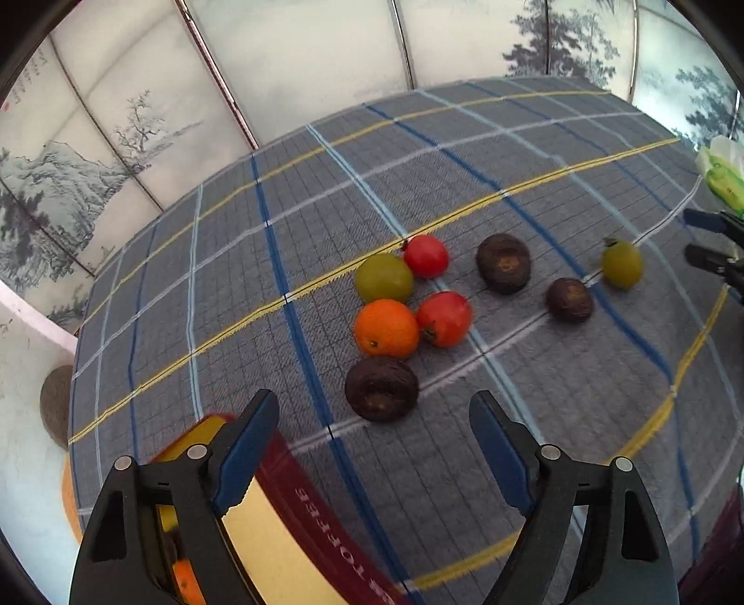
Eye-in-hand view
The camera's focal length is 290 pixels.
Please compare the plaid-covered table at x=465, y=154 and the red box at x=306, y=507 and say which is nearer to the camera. Should be the red box.
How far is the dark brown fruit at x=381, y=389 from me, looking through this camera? Roughly 6 inches from the viewpoint.
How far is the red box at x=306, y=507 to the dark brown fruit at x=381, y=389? That's roughly 3 inches.
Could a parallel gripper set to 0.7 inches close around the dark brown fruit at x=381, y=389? no
